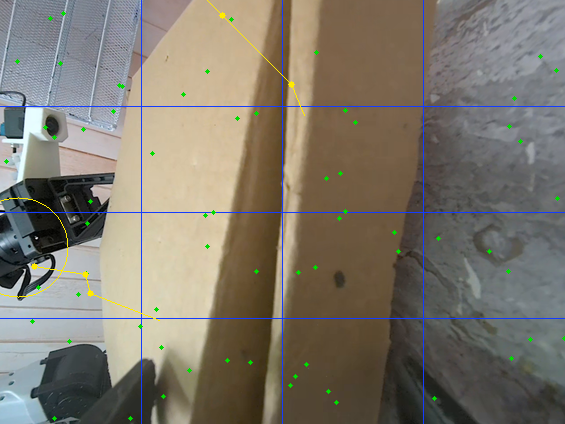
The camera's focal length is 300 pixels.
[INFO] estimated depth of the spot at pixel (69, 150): 65.9 cm
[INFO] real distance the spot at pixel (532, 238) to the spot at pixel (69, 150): 80.6 cm
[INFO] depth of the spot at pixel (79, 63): 57.0 cm
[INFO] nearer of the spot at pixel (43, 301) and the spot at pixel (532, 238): The spot at pixel (532, 238)
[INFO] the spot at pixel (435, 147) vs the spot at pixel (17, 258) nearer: The spot at pixel (435, 147)
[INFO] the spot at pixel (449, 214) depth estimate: 11.6 cm
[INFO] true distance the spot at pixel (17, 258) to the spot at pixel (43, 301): 47.8 cm
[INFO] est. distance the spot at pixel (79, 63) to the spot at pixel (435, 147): 68.9 cm
